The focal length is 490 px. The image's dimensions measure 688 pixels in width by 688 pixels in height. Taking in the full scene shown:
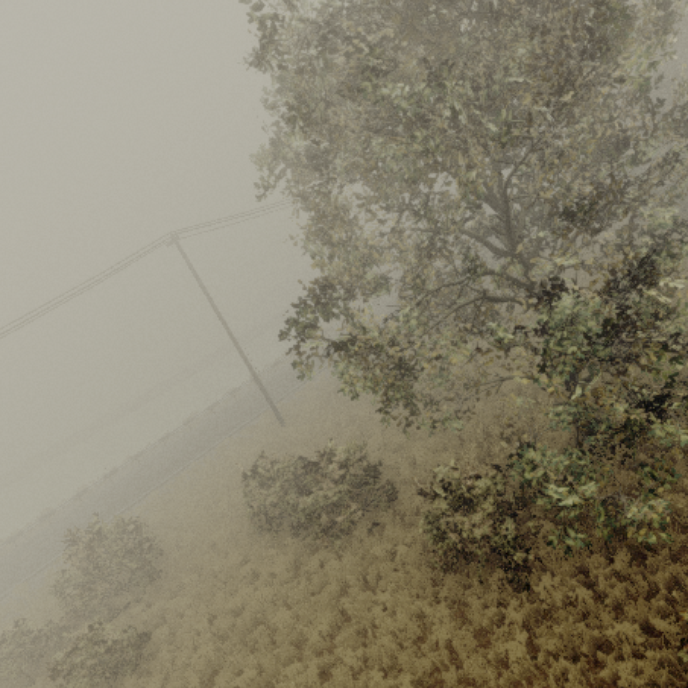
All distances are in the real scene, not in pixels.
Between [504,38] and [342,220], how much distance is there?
4.60 meters

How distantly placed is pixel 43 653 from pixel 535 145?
23105mm

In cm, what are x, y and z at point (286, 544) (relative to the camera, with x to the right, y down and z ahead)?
(-183, 671, 1702)

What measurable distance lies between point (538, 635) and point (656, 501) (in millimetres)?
3701

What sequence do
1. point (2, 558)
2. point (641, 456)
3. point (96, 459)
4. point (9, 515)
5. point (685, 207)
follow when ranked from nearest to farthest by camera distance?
point (641, 456), point (685, 207), point (2, 558), point (9, 515), point (96, 459)

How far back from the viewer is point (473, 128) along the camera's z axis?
26.4 ft

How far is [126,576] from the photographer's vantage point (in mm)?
21055

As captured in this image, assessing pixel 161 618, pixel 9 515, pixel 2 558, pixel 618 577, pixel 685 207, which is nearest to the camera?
pixel 618 577

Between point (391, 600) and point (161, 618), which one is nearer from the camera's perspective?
point (391, 600)

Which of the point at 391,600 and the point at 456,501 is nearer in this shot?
the point at 456,501

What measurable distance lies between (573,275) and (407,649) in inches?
914

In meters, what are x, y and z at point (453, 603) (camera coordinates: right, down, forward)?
(2.68, 6.18, 11.67)

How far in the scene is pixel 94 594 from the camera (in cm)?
1856

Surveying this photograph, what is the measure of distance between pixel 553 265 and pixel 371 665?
10403 millimetres

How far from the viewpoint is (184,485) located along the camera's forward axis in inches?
1128

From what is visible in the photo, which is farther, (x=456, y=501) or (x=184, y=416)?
(x=184, y=416)

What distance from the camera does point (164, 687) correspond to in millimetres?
14629

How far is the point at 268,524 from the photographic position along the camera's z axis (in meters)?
18.6

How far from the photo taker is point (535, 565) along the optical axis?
36.3 feet

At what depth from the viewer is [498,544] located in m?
10.4

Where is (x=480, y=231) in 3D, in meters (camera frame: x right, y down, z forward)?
(4.41, -3.61, 14.98)

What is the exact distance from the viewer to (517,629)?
9507mm
